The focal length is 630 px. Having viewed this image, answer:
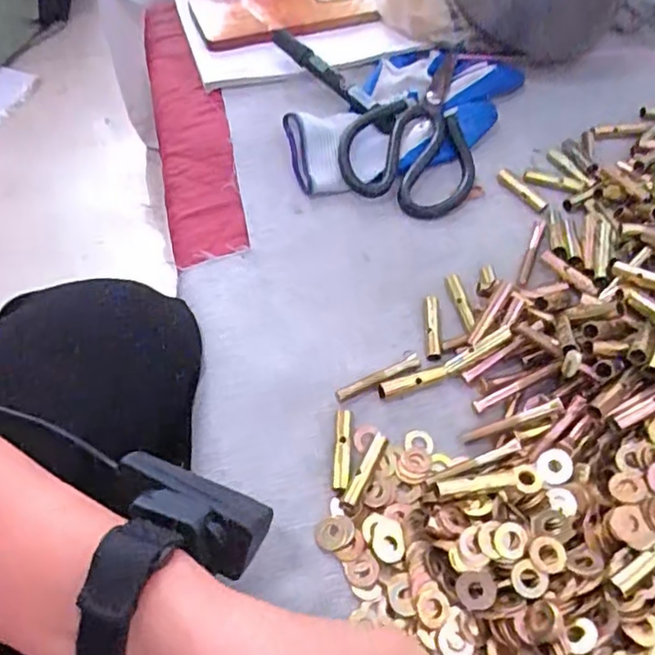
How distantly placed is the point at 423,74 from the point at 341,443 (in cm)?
31.0

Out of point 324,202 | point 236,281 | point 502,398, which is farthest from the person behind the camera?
point 324,202

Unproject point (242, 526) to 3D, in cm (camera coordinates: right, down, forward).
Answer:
(-3.7, 8.7, 27.7)

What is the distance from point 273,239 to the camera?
0.43 m

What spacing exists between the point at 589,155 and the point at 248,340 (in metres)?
0.30

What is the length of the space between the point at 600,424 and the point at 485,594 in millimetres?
109

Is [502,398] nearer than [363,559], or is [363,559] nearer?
[363,559]

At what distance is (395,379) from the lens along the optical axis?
35.8 centimetres

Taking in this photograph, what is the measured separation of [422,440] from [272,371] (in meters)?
0.10

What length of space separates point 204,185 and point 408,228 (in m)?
0.15

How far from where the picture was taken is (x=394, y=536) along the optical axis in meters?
0.32

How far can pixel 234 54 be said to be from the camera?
1.674ft

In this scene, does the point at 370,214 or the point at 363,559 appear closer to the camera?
the point at 363,559

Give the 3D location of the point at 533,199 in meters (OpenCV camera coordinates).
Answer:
(0.145, -0.090, 0.446)

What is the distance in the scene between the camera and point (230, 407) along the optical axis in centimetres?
36.4

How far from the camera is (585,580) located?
287mm

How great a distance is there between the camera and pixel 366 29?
0.51m

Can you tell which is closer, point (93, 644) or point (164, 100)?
point (93, 644)

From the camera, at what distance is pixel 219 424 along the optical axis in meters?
0.36

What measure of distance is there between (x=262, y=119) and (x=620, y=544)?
0.38 meters

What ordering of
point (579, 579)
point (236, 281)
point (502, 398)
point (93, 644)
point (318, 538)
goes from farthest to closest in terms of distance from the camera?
point (236, 281) → point (502, 398) → point (318, 538) → point (579, 579) → point (93, 644)

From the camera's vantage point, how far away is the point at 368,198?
0.45 meters

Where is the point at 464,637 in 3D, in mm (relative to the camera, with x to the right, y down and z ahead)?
(63, 142, 290)
